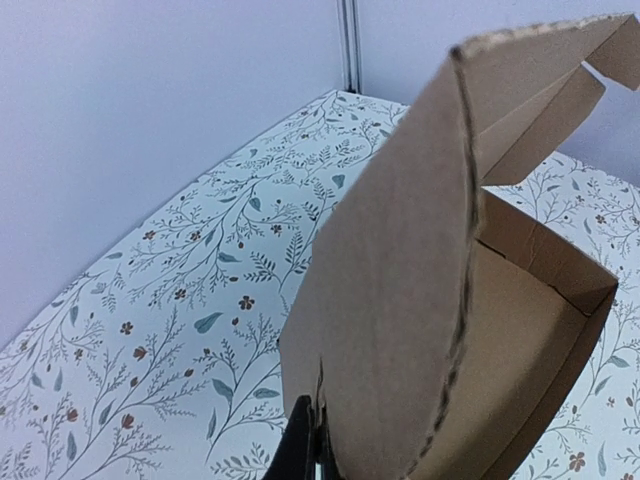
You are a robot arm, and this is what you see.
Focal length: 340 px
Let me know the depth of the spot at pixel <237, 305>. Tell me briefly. About 339 mm from the camera.
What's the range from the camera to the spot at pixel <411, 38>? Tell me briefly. Around 583 mm.
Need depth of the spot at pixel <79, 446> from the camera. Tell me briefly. Its depth is about 231 mm.
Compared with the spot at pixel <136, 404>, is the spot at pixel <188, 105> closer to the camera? No.
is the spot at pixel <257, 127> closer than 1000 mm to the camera Yes.
